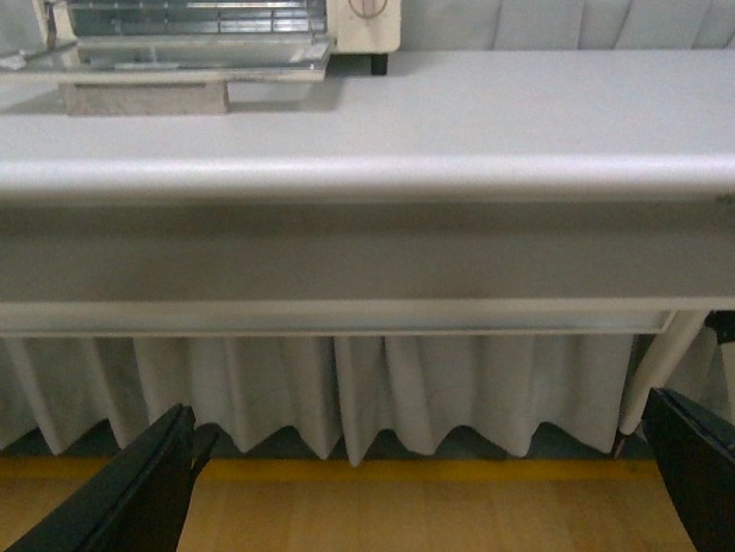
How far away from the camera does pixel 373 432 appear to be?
0.95m

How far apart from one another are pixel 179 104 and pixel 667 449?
53.7 centimetres

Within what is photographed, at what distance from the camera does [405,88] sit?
0.64 meters

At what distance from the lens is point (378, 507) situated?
901 mm

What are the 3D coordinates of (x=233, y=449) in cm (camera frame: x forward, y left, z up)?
(96.4, 23.5, -30.3)

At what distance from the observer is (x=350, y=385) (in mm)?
892

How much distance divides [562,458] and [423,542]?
0.932 feet

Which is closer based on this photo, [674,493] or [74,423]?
[674,493]

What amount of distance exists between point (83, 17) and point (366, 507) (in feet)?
2.55

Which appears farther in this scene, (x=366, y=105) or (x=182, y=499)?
(x=366, y=105)

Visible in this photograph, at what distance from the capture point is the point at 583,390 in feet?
3.05

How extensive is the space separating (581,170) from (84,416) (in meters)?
0.93

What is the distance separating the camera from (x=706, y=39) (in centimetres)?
73.7

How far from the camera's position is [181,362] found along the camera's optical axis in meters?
0.89

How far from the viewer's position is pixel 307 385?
89.9 centimetres

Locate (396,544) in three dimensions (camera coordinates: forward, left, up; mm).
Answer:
(866, -46, -420)

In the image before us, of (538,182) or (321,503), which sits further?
(321,503)

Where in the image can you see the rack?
(191, 11)
